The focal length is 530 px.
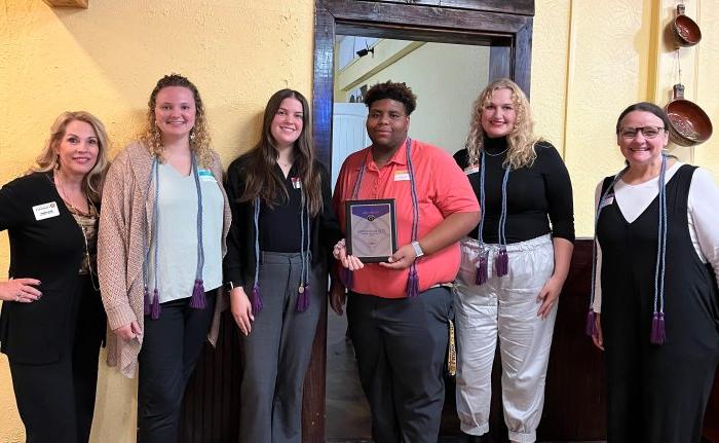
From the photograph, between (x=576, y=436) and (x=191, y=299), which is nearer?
(x=191, y=299)

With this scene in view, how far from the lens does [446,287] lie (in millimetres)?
2080

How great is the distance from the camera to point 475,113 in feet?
7.45

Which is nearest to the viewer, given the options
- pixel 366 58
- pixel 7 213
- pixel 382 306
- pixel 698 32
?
pixel 7 213

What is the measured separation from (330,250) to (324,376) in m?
0.70

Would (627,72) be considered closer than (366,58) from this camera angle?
Yes

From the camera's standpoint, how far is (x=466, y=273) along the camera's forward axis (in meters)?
2.21

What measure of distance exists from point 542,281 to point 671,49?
1474mm

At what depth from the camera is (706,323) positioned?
1757 mm

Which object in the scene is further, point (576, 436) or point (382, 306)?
point (576, 436)

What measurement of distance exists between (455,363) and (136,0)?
198 centimetres

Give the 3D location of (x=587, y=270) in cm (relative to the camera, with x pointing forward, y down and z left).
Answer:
(261, 24, -111)

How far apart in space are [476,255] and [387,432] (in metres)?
0.79

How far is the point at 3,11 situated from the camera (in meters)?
2.14

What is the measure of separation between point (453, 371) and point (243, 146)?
129 centimetres

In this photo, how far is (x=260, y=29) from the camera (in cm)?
234

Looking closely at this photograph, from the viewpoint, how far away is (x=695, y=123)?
2730 mm

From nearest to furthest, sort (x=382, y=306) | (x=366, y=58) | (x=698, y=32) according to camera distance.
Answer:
(x=382, y=306)
(x=698, y=32)
(x=366, y=58)

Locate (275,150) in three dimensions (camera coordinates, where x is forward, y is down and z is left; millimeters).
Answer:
(2064, -274, 324)

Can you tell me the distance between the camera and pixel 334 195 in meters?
2.26

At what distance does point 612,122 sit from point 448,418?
1.75 metres

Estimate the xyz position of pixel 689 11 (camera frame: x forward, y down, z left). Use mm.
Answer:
(2695, -1058, -1667)

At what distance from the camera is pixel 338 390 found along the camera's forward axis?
347 centimetres
